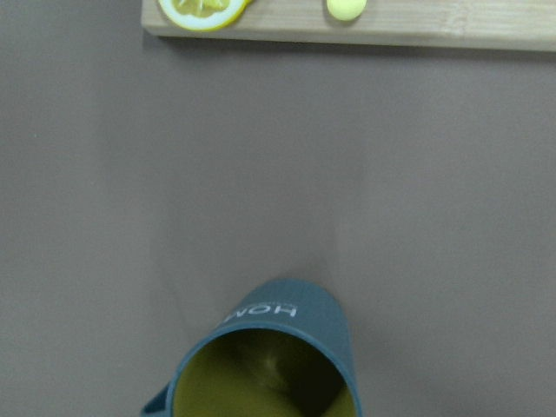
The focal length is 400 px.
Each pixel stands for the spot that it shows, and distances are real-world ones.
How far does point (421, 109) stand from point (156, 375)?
9.80 inches

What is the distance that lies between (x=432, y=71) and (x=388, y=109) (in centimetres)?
3.4

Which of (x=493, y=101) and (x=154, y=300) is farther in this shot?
(x=154, y=300)

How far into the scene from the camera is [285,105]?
0.843 feet

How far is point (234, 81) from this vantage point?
0.26 m

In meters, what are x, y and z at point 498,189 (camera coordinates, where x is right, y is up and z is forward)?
(0.132, 0.011, 0.242)

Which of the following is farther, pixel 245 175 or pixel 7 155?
pixel 7 155

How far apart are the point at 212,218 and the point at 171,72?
3.95 inches

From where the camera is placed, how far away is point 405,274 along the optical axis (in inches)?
9.93

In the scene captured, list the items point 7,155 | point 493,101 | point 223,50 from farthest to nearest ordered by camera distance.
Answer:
point 7,155 > point 223,50 > point 493,101

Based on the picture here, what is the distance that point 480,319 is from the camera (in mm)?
248

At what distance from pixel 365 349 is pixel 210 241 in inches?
4.84

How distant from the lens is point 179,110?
0.876 ft

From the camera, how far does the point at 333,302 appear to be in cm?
24.6

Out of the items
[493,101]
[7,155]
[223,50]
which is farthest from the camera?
[7,155]

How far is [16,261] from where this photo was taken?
0.29 meters

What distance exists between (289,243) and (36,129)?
0.20 m

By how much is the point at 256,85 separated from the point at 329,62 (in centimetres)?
4.8

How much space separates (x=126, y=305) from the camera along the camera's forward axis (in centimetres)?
27.9

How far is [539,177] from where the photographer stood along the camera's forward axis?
239 millimetres

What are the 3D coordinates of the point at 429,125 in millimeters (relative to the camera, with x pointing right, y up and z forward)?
(92, 50, 246)

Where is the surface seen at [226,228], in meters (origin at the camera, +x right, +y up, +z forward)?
(-0.035, -0.014, 0.267)
